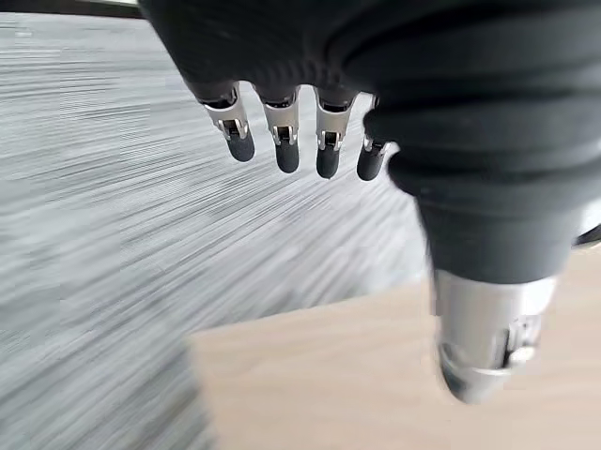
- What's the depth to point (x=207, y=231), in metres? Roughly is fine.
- 0.78 m
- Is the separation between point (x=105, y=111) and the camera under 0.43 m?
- no
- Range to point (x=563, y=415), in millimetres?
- 222 mm
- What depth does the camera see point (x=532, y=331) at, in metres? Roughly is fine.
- 0.07 m
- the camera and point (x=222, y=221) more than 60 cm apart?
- yes
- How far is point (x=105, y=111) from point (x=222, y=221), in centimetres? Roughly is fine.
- 37 cm
